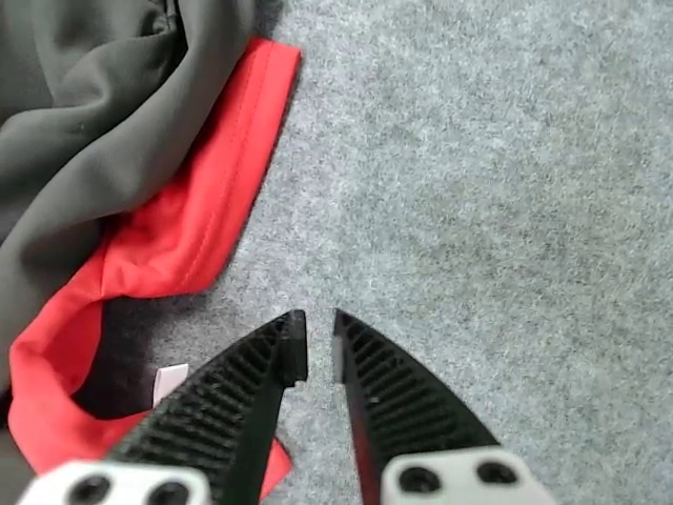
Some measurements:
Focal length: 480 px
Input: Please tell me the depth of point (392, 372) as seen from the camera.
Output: approx. 4.1 in
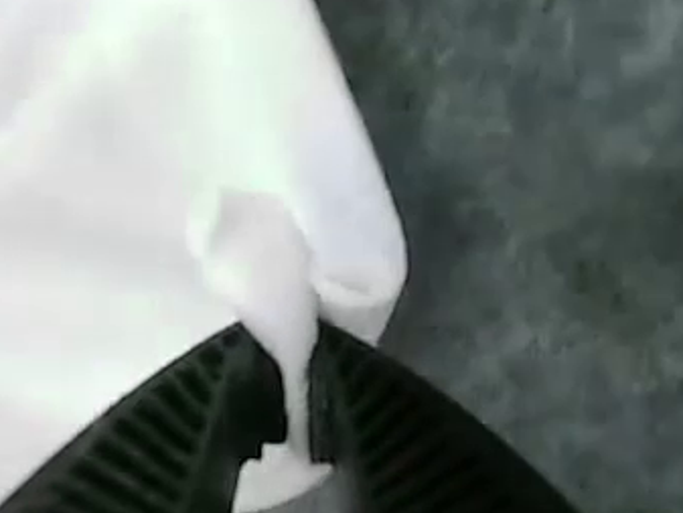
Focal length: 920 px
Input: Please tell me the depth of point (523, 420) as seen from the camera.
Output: approx. 6.1 in
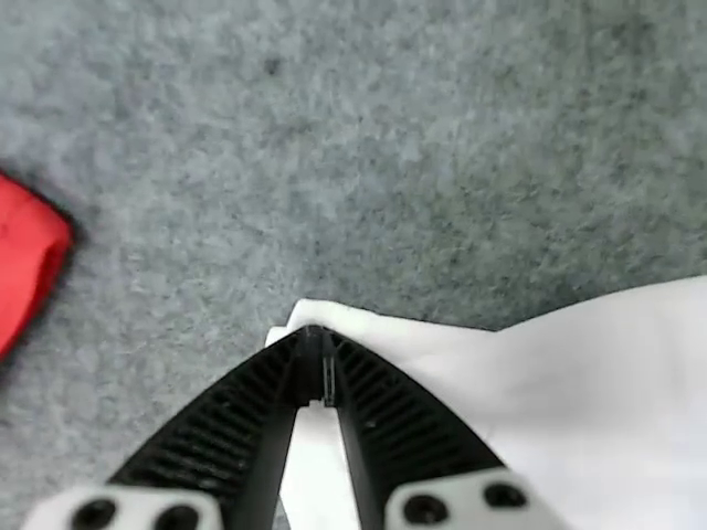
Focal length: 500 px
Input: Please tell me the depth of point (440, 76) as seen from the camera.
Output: approx. 4.2 in
